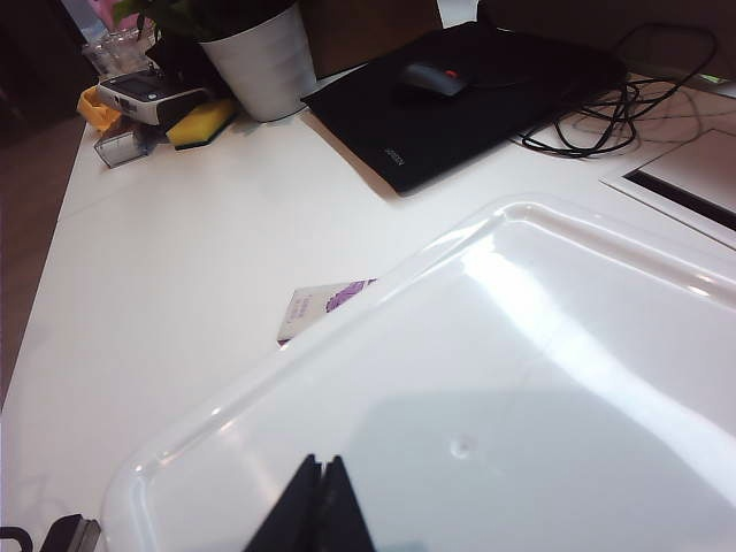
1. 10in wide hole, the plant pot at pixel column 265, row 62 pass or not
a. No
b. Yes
b.
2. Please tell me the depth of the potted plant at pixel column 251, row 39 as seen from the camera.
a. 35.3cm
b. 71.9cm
b.
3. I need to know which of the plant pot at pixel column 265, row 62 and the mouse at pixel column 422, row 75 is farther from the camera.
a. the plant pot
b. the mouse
a.
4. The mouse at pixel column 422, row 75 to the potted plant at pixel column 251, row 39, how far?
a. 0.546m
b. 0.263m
b.
